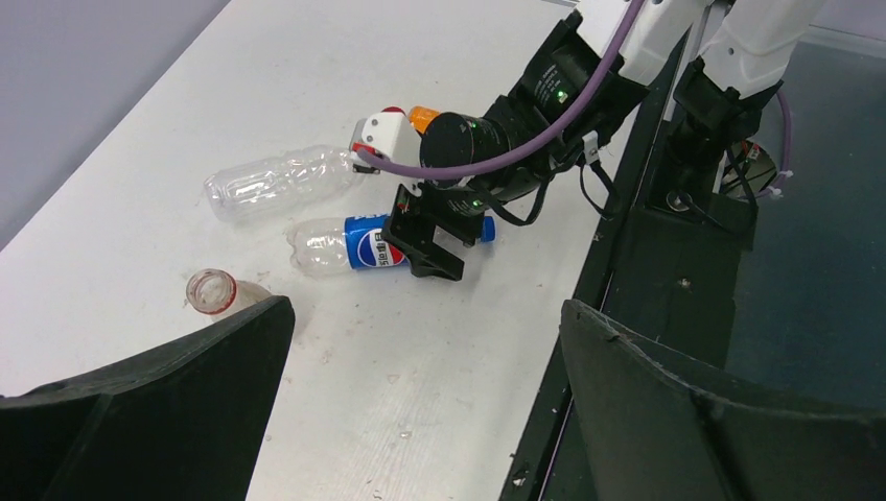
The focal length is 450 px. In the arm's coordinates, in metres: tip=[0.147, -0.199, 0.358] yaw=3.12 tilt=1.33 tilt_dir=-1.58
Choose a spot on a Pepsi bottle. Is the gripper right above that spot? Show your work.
Pepsi bottle: pixel (340, 245)
Spot straight below the gripper: (453, 419)
Offset right in the picture: about -0.131 m
Offset up in the picture: about 0.190 m
Picture right, in the arm's axes = (cos(yaw), sin(yaw)) = (cos(3.12), sin(3.12)) = (-1.000, 0.022)
Picture up, in the arm's axes = (-sin(yaw), cos(yaw)) = (-0.022, -1.000)
Move = offset right * picture right + offset up * picture up = -0.131 * (-1.000, 0.022) + 0.190 * (-0.022, -1.000) = (0.127, -0.193) m
Target = tip + move = (0.147, -0.199) + (0.127, -0.193) = (0.274, -0.392) m
Length of the move = sqrt(0.127^2 + (-0.193)^2) = 0.231 m
Lined up (within 0.02 m)? 0.231 >= 0.02, so no
